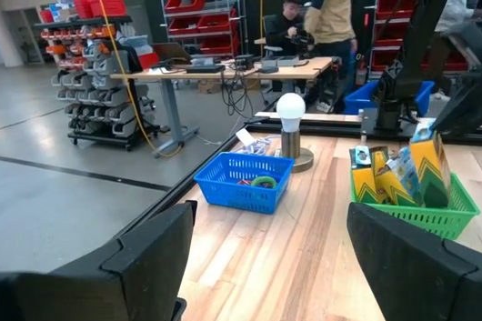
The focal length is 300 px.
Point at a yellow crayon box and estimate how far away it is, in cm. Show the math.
Position in the image: (426, 145)
Opposite edges: (421, 124), (441, 207)
Apparent size = sqrt((441 - 421)^2 + (207 - 124)^2) = 85 px
True size: about 11.4 cm
Depth = focal length * true size / apparent size = 300 * 11.4 / 85 = 40.2 cm
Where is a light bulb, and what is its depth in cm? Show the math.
Position in the image: (291, 107)
Opposite edges: (291, 93), (291, 132)
Apparent size = 132 - 93 = 39 px
True size: about 7.7 cm
Depth = focal length * true size / apparent size = 300 * 7.7 / 39 = 59.2 cm
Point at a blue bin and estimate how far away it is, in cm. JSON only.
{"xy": [232, 167], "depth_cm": 59.1}
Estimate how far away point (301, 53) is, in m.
2.27
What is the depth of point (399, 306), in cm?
7.8
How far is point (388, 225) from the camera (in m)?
0.08
